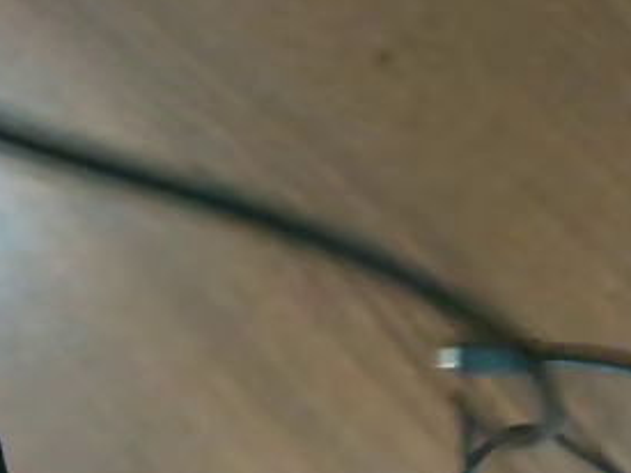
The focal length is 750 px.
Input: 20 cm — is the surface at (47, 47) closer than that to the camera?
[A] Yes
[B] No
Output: B
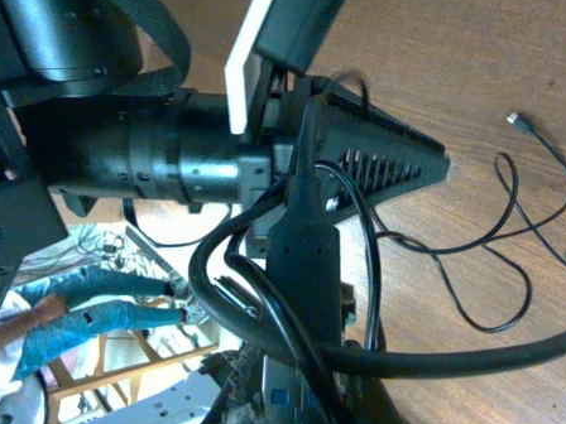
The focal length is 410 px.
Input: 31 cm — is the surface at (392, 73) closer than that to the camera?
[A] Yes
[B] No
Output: B
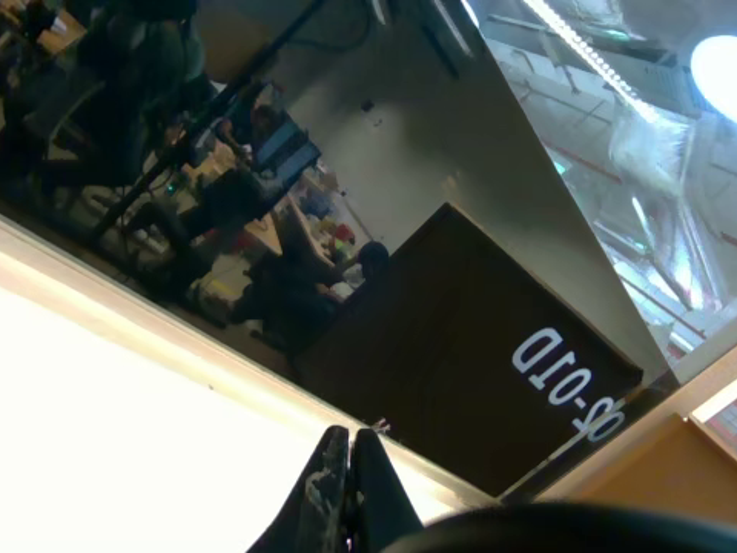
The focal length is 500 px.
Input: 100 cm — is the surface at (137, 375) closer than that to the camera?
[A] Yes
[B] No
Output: A
